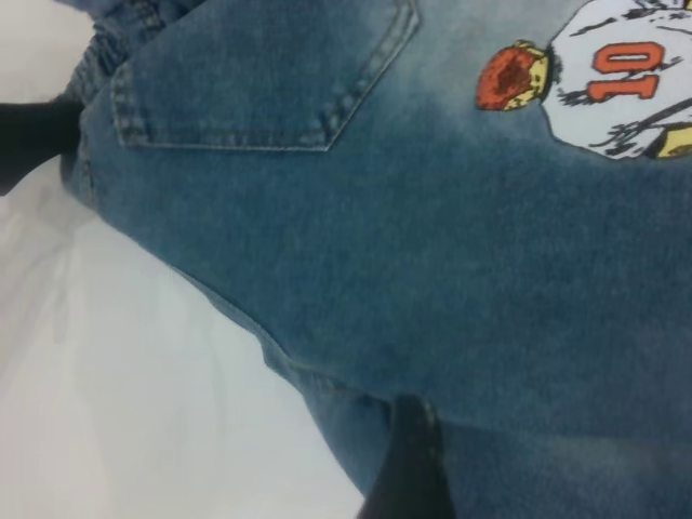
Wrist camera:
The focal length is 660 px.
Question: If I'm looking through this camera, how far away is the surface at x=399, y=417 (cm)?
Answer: In camera coordinates, the surface at x=399, y=417 has a depth of 11 centimeters.

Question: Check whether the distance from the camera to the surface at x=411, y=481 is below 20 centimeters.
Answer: yep

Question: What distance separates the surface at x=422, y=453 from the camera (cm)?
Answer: From the viewpoint of this photo, the surface at x=422, y=453 is 10 centimeters away.

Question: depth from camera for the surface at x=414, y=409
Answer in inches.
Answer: Relative to the camera, the surface at x=414, y=409 sits at a depth of 5 inches.

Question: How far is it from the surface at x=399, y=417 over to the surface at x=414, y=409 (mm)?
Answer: Between the surface at x=399, y=417 and the surface at x=414, y=409, the distance is 5 millimeters.

